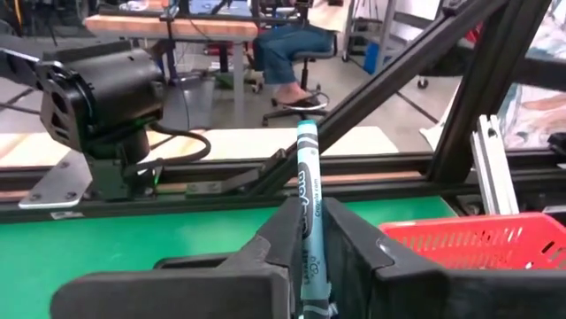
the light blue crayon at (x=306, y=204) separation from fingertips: 10 millimetres.
